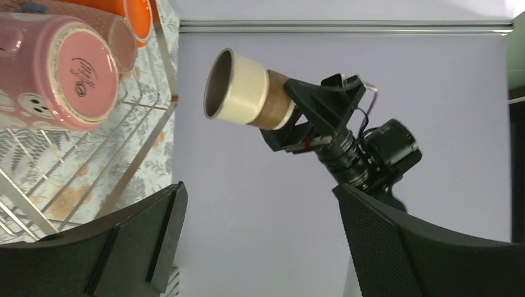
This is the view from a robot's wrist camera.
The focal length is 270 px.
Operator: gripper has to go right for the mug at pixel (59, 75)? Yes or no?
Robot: No.
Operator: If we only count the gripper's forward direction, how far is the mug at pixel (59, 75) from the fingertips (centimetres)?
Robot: 7.3 centimetres.
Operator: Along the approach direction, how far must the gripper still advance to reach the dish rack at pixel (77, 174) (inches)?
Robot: 5.6 inches.
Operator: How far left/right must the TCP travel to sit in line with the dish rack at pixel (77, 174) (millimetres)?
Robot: Left: 273 millimetres.
